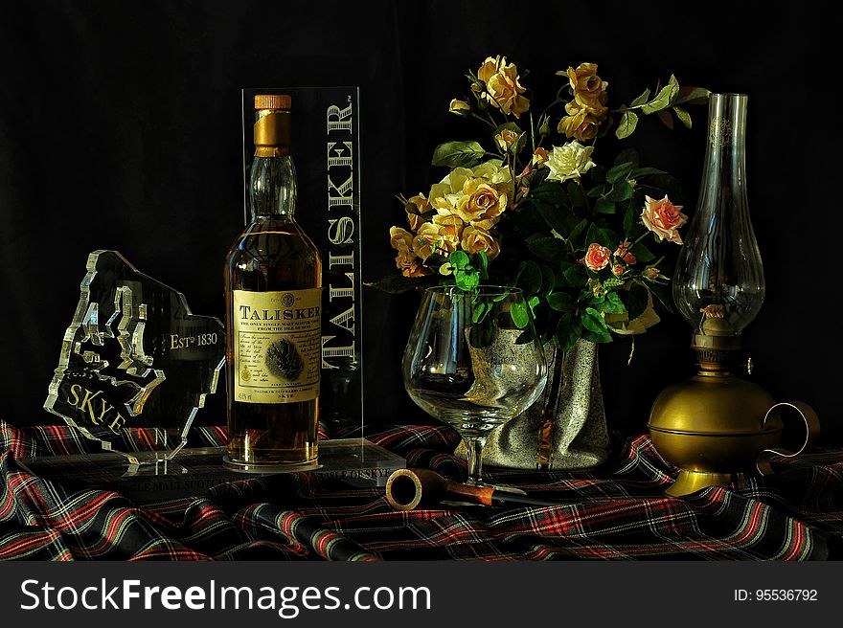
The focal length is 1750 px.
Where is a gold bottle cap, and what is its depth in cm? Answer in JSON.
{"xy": [272, 124], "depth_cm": 136.1}
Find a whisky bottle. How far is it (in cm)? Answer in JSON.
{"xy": [273, 313], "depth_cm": 135.0}
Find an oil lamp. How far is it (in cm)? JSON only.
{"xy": [717, 318], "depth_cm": 137.1}
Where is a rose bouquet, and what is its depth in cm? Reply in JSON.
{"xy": [551, 206], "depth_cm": 140.4}
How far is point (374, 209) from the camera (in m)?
1.59
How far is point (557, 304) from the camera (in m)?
1.40
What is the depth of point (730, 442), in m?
1.34
